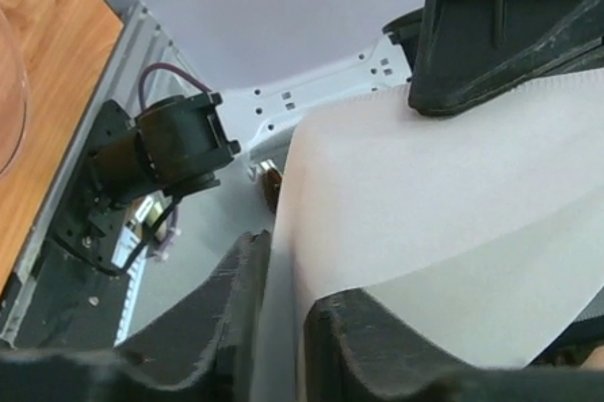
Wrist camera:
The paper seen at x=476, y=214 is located 0.048 m from the end effector's fingertips.
